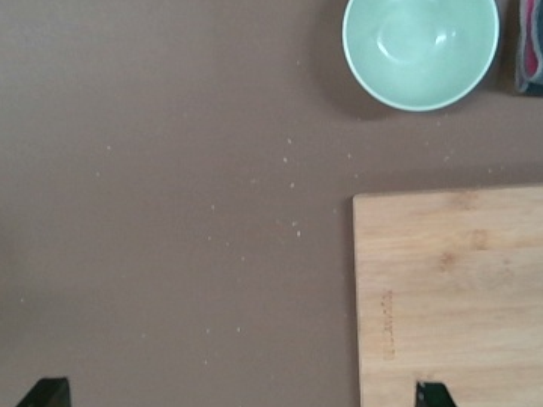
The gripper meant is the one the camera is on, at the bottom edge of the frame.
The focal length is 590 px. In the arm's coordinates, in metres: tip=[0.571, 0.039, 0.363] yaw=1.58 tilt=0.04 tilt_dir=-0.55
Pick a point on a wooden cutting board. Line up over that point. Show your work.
Wooden cutting board: pixel (486, 282)
Spot straight below the gripper: (280, 187)
Offset right in the picture ≈ 0.184 m
Offset up in the picture ≈ -0.088 m
Picture right, in the arm's axes = (cos(yaw), sin(yaw)) = (cos(1.58), sin(1.58)) = (-0.009, 1.000)
Picture up, in the arm's axes = (-sin(yaw), cos(yaw)) = (-1.000, -0.009)
Move = offset right · picture right + offset up · picture up = 0.184 · (-0.009, 1.000) + (-0.088) · (-1.000, -0.009) = (0.086, 0.185) m
Goal = tip + move = (0.571, 0.039) + (0.086, 0.185) = (0.657, 0.224) m
Distance to move = √(0.086² + 0.185²) = 0.204 m
Lined up before the move (within 0.02 m)? 0.204 ≥ 0.02, so no
